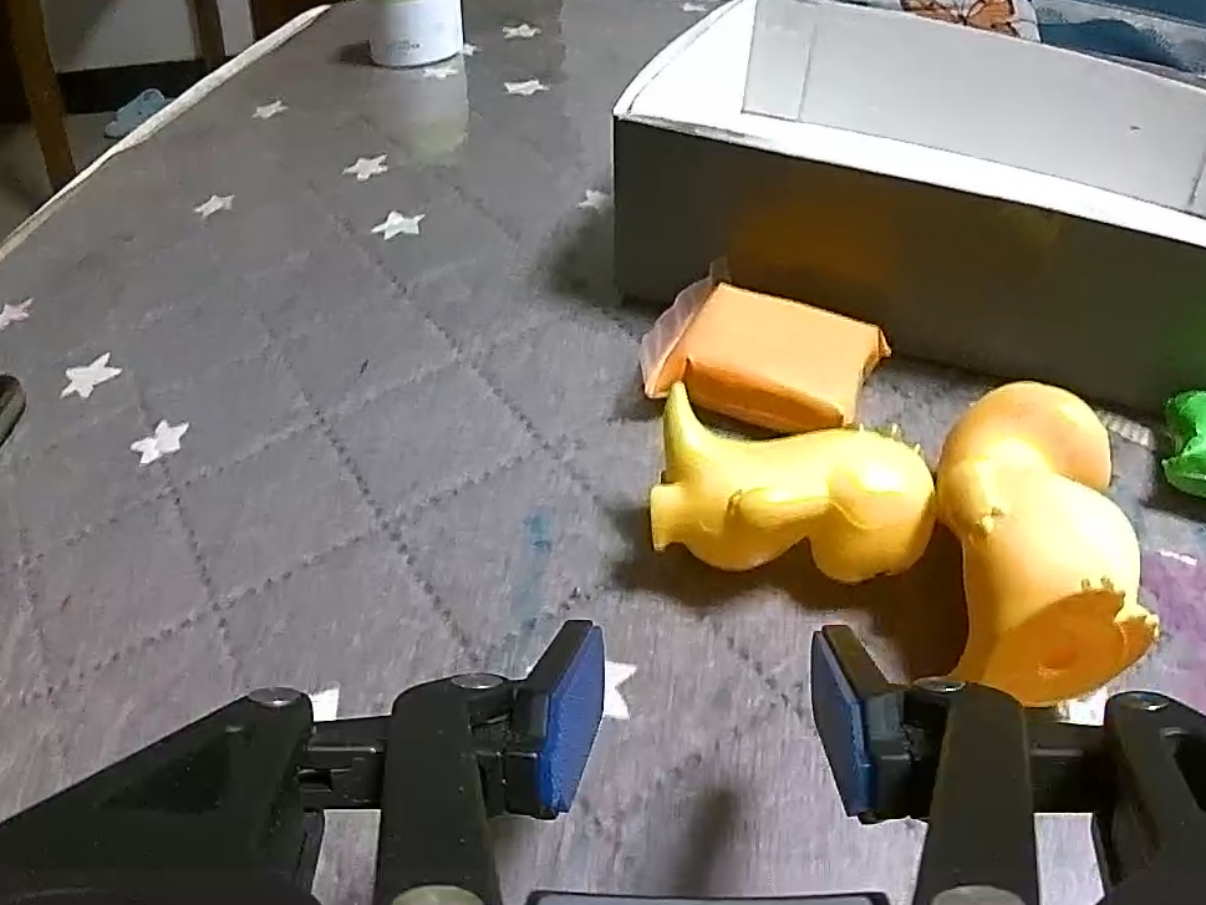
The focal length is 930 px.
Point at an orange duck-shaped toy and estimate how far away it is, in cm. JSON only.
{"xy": [1039, 543], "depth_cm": 18.8}
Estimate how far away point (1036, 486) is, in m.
0.202
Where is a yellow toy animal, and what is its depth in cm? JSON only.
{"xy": [790, 506], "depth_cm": 21.2}
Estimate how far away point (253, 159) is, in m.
0.427
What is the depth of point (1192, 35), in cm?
170.3
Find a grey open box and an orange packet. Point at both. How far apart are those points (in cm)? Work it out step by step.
Grey open box: at (990, 244), depth ~ 27.2 cm
Orange packet: at (772, 356), depth ~ 27.4 cm
Offset in the image plane ~ 7.6 cm
Depth offset = 27.4 - 27.2 = 0.2 cm
Total distance = sqrt(offset in the image plane**2 + depth offset**2) = sqrt(7.6**2 + 0.2**2) = 7.6 cm
